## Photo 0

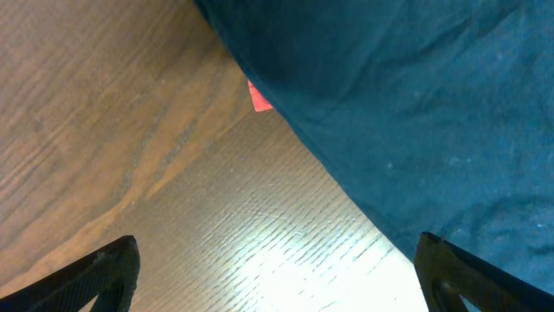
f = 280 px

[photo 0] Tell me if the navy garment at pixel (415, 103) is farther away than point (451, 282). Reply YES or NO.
YES
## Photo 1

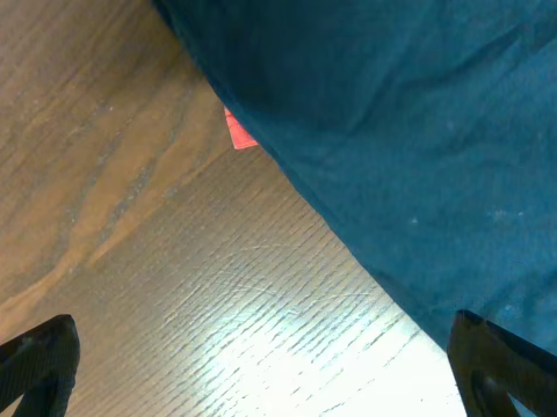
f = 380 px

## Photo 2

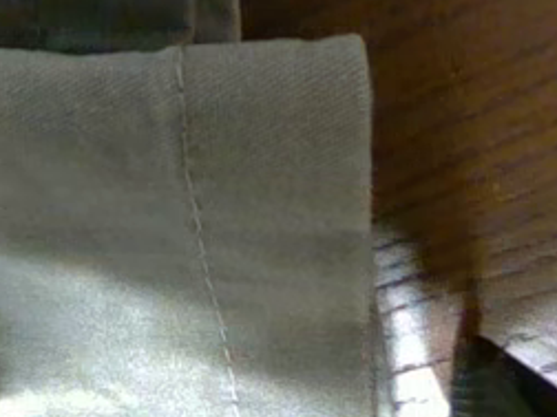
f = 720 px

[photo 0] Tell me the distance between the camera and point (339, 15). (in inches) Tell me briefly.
Roughly 7.8 inches from the viewpoint.
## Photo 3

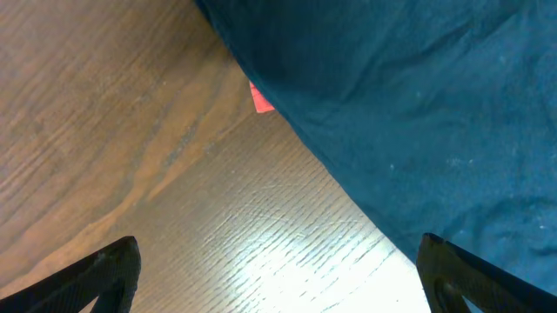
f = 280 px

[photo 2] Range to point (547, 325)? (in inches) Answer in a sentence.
The depth is 3.8 inches.
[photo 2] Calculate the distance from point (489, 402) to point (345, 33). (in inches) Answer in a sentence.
My estimate is 1.7 inches.
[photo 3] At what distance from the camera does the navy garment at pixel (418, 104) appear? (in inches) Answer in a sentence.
It's roughly 8.0 inches from the lens.
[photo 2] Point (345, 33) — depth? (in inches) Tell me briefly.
Around 3.2 inches.
